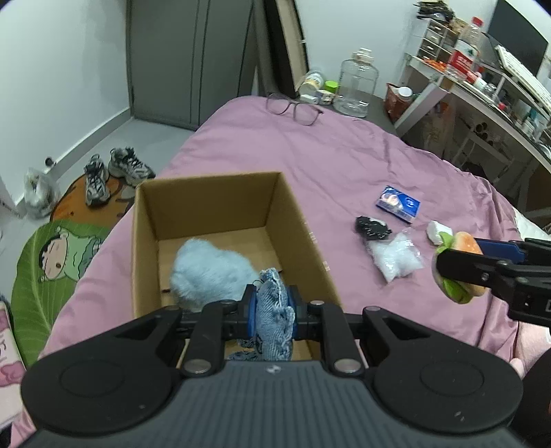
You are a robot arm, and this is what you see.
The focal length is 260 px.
**Question:** Which would the camera see as farther away: point 58,209 or point 384,404?
**Answer:** point 58,209

**Question:** Depth reading at point 469,306 (centimetres)? No need to be exact.
**Answer:** 29

**Question:** I need the actual distance from point 207,43 to point 384,404, not the on-screen one. I need it in centimetres. No need to be exact.
**Answer:** 134

**Question:** Measure how much further back point 207,43 is relative to point 92,237. I need it in centimetres. No need to be exact.
**Answer:** 18

**Question:** What is the depth value of point 185,24 (centimetres)? No need to be exact.
**Answer:** 88

**Question:** How far away does point 189,134 sit from the point where this was shot (centimetres)? No need to be exact.
**Answer:** 130

**Question:** Next, the distance between point 92,237 and point 469,306. I need it in centimetres. No need to be exact.
**Answer:** 108

